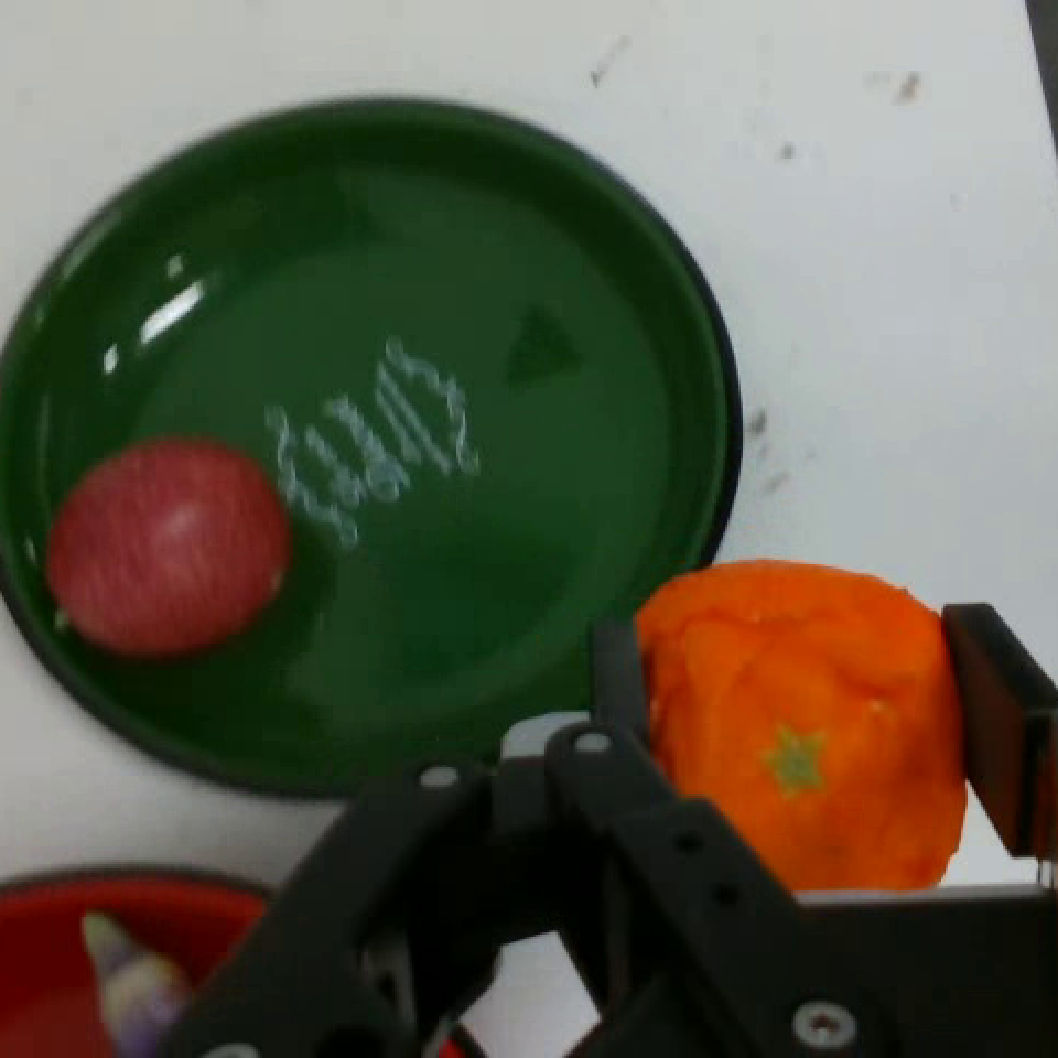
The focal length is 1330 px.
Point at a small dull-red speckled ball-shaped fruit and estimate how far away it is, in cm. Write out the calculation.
Position in the image: (168, 545)
Opposite edges: (47, 548), (289, 548)
Apparent size = 289 - 47 = 242 px
Real size ~ 6.3 cm
Distance = focal length * real size / apparent size = 1330 * 6.3 / 242 = 34.6 cm
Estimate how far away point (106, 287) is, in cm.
42.1
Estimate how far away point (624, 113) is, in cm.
45.4
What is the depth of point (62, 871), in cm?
35.3
